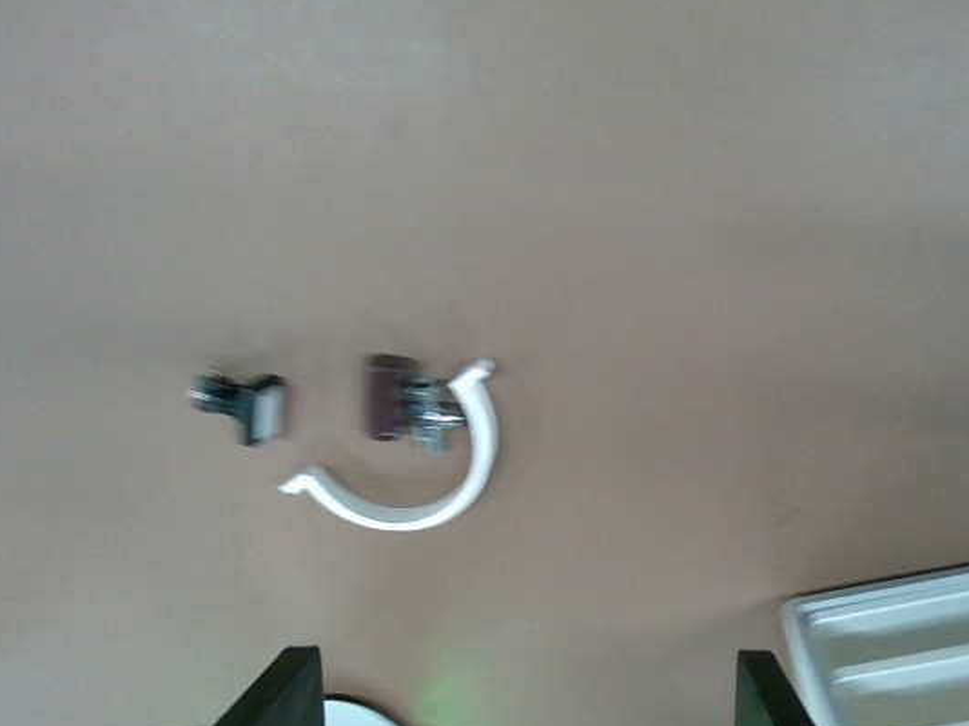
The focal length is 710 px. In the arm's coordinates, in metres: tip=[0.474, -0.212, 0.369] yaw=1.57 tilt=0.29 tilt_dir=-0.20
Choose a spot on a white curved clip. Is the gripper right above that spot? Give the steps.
White curved clip: pixel (316, 480)
Spot straight below the gripper: (588, 320)
Offset right in the picture ≈ -0.219 m
Offset up in the picture ≈ -0.126 m
Picture right, in the arm's axes = (cos(yaw), sin(yaw)) = (cos(1.57), sin(1.57)) = (0.001, 1.000)
Picture up, in the arm's axes = (-sin(yaw), cos(yaw)) = (-1.000, 0.001)
Move = offset right × picture right + offset up × picture up = -0.219 × (0.001, 1.000) + (-0.126) × (-1.000, 0.001) = (0.126, -0.219) m
Goal = tip + move = (0.474, -0.212) + (0.126, -0.219) = (0.600, -0.431) m
Length of the move = √(0.126² + (-0.219)²) = 0.253 m
Lined up (within 0.02 m)? 0.253 ≥ 0.02, so no
